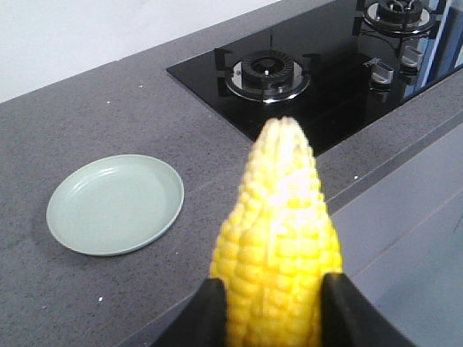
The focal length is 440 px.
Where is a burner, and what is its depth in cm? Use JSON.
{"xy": [267, 76], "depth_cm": 86.7}
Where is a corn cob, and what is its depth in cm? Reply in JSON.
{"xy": [277, 246], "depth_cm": 11.2}
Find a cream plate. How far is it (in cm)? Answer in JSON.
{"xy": [119, 202], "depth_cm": 68.1}
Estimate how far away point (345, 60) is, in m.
0.964
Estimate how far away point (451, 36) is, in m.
1.045
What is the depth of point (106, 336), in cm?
54.2
